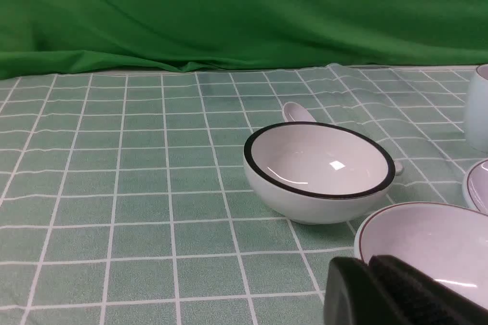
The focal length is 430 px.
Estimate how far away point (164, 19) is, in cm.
59.6
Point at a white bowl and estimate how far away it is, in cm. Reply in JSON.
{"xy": [319, 170], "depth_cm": 36.5}
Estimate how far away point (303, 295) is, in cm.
28.9
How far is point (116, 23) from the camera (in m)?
0.593
